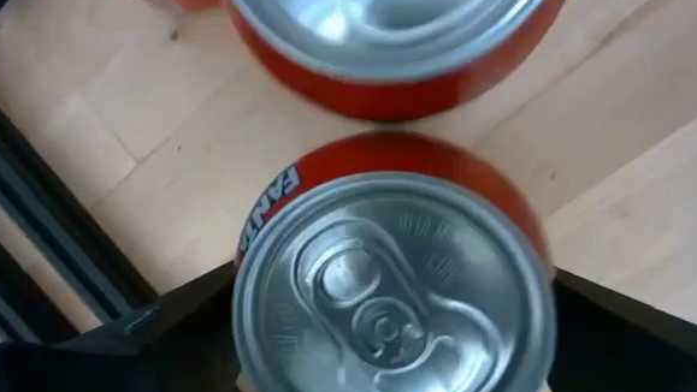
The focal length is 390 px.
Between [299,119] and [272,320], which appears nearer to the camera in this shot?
[272,320]

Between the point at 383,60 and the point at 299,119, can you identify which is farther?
the point at 299,119

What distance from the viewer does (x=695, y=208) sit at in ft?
0.573

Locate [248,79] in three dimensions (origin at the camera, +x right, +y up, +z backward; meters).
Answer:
(-0.048, 0.055, -0.185)

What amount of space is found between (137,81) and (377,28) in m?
0.172

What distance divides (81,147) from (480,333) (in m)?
0.214

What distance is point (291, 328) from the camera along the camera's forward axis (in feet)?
0.249

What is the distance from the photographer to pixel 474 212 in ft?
0.231

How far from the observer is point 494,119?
17.7 centimetres

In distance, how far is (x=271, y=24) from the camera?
64mm

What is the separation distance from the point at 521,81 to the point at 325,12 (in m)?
0.139

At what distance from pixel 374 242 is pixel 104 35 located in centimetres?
19.2

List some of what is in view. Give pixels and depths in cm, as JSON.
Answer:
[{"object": "red can", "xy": [396, 300], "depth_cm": 7.3}]

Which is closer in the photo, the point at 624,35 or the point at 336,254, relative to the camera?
the point at 336,254

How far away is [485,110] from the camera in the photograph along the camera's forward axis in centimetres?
17.7

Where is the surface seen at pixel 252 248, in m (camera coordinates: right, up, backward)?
(-0.019, -0.010, -0.075)

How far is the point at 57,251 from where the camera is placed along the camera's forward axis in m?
0.189

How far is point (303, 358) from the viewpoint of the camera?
76 mm
